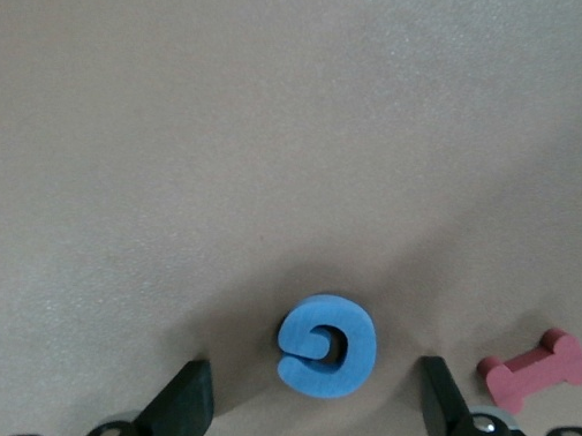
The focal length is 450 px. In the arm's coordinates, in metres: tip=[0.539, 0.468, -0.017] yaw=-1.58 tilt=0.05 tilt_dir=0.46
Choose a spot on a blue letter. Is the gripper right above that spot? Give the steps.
Blue letter: at (327, 345)
Spot straight below the gripper: (313, 371)
Error right in the image ~ 0.007 m
Error up in the image ~ 0.018 m
Image right, in the arm's axes = (cos(yaw), sin(yaw)) = (cos(-1.58), sin(-1.58)) = (-0.009, -1.000)
Image up, in the arm's axes = (-sin(yaw), cos(yaw)) = (1.000, -0.009)
Move = error right * image right + error up * image up = 0.007 * (-0.009, -1.000) + 0.018 * (1.000, -0.009) = (0.018, -0.007) m
Goal = tip + move = (0.539, 0.468) + (0.018, -0.007) = (0.557, 0.461) m
Distance to move = sqrt(0.018**2 + (-0.007)**2) = 0.019 m
Lined up (within 0.02 m)? 0.019 < 0.02, so yes
